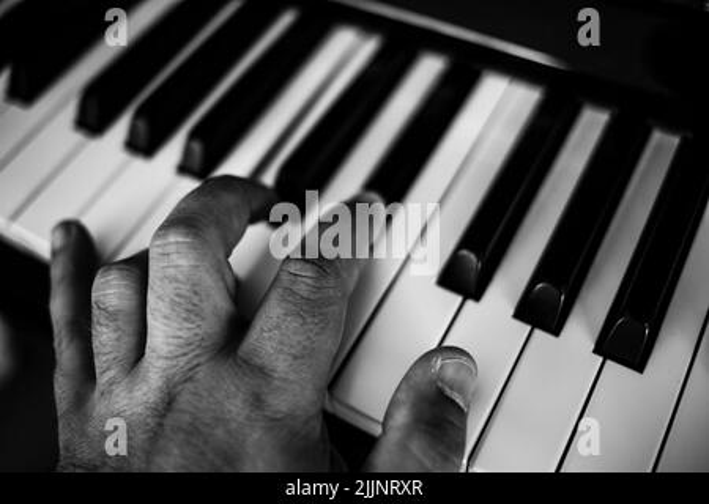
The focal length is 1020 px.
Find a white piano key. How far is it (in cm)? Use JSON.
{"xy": [514, 274], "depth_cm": 32.3}
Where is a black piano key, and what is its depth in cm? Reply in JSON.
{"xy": [583, 226], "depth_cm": 32.1}
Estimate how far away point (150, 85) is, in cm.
37.1
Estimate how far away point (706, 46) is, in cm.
33.0
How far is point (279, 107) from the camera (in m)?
0.37
